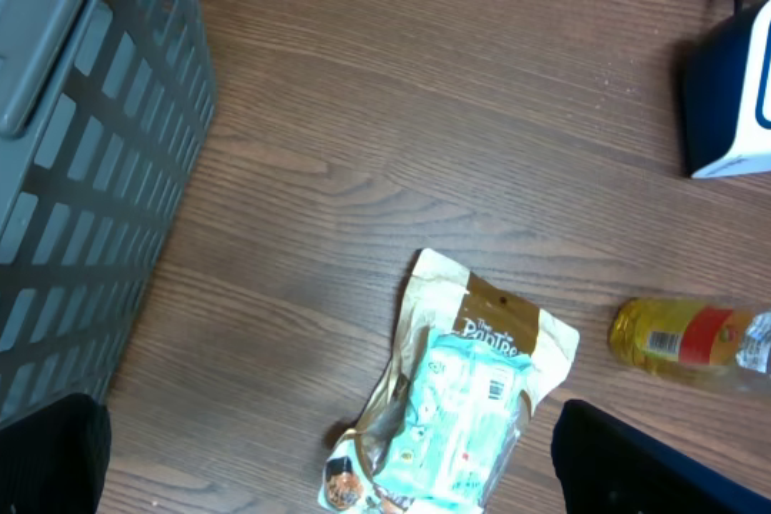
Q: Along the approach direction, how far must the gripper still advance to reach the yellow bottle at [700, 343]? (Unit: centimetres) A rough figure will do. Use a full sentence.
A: Projected onto the approach axis, the distance from the fingertips to the yellow bottle at [700, 343] comes to 18 cm.
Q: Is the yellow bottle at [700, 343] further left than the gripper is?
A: No
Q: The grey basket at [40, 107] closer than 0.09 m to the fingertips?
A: No
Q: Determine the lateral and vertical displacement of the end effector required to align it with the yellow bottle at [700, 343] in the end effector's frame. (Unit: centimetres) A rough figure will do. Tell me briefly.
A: Move 26 cm to the right and 12 cm down.
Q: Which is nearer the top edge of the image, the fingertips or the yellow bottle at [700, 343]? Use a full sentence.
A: The yellow bottle at [700, 343] is closer to the top edge than the fingertips.
